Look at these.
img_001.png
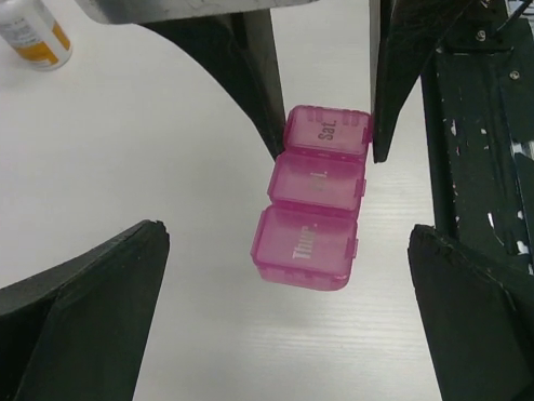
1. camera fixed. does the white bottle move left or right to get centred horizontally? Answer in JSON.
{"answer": "right"}
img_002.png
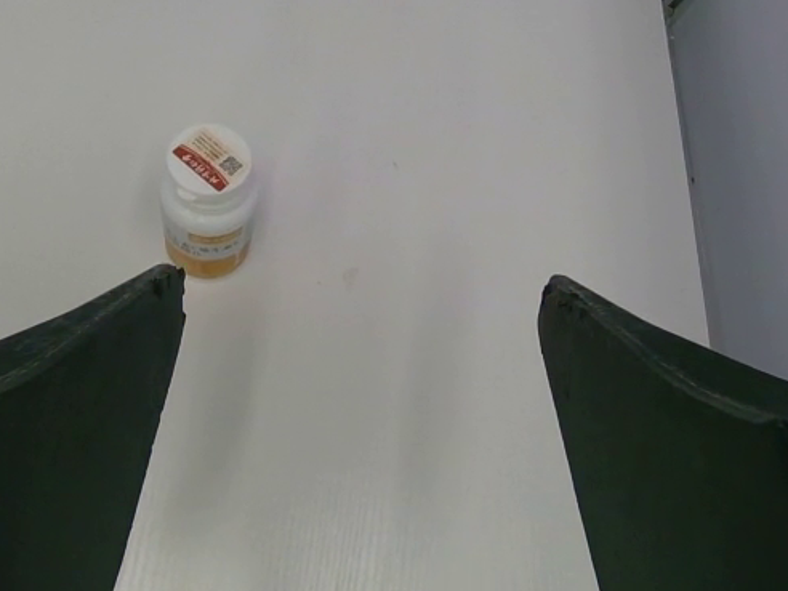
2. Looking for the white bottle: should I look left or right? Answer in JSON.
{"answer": "left"}
